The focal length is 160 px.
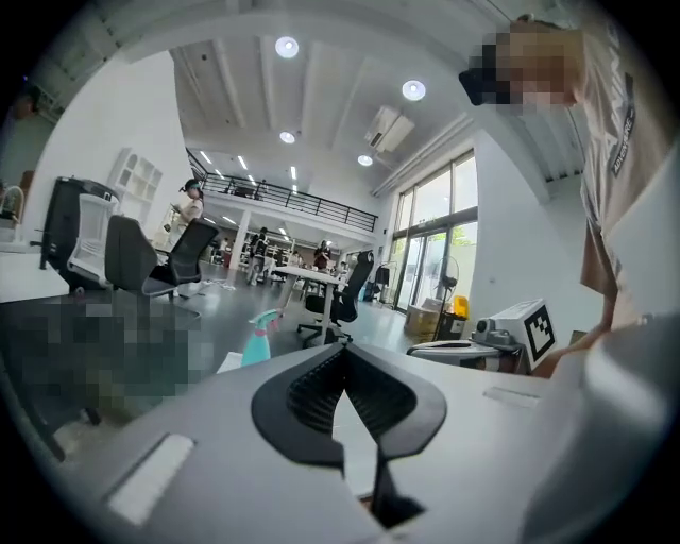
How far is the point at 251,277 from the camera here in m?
3.669

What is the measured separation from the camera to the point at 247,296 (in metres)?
2.586

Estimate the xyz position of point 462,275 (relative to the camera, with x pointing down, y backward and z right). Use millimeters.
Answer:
(120, -2764, 2427)

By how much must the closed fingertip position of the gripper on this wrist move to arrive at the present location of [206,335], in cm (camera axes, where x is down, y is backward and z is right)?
(52.2, -99.4, -118.8)

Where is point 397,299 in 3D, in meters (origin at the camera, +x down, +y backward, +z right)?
(0.894, -4.673, 1.716)

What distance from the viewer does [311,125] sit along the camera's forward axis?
458.2 cm

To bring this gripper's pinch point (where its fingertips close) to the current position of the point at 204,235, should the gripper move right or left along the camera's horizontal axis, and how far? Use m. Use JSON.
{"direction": "left", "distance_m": 1.221}

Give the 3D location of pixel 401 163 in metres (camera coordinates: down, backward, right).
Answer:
(-3.814, -4.914, 2.129)

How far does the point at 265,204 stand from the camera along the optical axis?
5167 millimetres

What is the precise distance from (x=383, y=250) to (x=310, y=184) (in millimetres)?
3878

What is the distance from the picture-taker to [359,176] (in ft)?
20.741

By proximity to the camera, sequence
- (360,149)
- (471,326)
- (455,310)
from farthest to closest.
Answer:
(360,149) > (455,310) > (471,326)

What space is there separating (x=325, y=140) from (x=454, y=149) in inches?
182.77

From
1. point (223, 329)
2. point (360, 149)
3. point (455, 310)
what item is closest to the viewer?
point (223, 329)

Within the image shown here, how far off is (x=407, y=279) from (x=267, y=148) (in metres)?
7.478

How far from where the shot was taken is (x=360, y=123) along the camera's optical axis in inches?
162.20

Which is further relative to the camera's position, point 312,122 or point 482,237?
point 312,122

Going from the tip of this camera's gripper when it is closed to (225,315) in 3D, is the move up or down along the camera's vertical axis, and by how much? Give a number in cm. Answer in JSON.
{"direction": "down", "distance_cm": 48.5}

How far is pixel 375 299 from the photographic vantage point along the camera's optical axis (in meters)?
5.610

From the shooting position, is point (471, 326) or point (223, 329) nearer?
point (223, 329)

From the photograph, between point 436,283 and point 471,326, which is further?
point 436,283

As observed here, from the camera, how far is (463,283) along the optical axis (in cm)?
269.9

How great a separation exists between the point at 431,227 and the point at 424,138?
2906 millimetres

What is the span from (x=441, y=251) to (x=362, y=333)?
2755 mm

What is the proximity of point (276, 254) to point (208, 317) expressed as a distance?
3.554m

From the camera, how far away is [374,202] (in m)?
6.586

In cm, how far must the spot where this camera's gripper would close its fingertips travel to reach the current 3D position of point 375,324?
293.9
